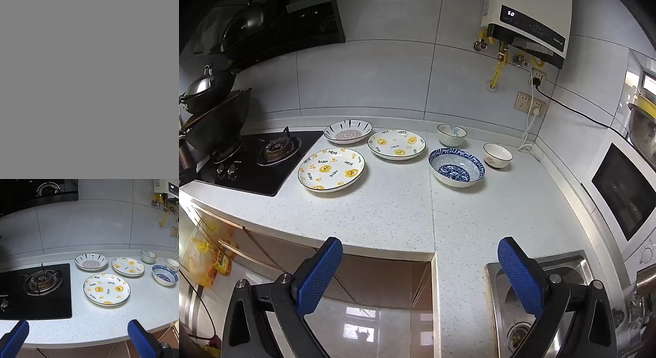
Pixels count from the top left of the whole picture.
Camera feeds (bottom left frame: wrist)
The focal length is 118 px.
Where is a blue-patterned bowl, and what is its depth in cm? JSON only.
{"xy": [164, 275], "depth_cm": 56.2}
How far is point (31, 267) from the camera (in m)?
0.715
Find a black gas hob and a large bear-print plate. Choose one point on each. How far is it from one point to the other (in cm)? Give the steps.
Black gas hob: at (16, 292), depth ~ 52.7 cm
Large bear-print plate: at (106, 289), depth ~ 50.8 cm
Difference in the image plane ~ 42.8 cm
Depth difference = 52.7 - 50.8 = 1.9 cm
Distance = sqrt(difference in the image plane**2 + depth difference**2) = sqrt(42.8**2 + 1.9**2) = 42.8 cm
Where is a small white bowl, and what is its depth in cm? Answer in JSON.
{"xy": [172, 264], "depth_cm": 62.5}
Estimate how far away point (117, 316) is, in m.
0.400
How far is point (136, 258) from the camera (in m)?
0.743
